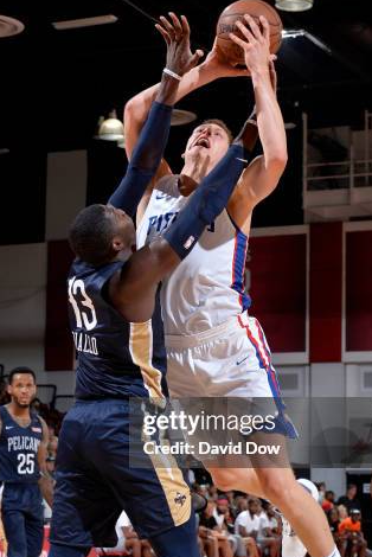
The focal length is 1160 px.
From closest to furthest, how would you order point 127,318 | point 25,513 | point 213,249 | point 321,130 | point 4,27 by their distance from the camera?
point 127,318
point 213,249
point 25,513
point 4,27
point 321,130

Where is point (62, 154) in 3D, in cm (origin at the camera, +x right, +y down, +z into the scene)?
(-281, -281, 2642)

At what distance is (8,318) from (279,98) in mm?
9715

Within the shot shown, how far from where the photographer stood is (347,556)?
20511 millimetres

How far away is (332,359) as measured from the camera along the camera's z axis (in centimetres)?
2434

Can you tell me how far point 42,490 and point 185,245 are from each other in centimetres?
490

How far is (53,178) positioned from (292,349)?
6713mm

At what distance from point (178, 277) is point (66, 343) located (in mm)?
21206

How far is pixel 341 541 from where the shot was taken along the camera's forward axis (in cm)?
2019

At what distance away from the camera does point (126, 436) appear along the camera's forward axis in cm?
436

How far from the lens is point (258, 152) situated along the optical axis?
75.5 ft

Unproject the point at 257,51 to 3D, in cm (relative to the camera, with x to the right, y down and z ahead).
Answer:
(31, -99, 512)

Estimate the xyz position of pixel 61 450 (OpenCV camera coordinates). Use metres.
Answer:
(-0.50, 0.68, 4.58)

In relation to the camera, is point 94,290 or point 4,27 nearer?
point 94,290

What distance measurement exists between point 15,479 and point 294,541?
3390 mm

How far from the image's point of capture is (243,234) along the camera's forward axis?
5387mm

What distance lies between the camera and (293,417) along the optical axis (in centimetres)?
1474

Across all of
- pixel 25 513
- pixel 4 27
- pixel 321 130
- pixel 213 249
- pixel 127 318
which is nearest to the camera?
pixel 127 318

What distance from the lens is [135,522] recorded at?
4370 millimetres

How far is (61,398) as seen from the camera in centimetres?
2562

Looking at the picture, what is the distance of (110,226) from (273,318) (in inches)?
809

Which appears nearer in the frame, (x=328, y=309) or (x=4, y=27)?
(x=4, y=27)

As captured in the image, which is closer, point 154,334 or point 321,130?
point 154,334
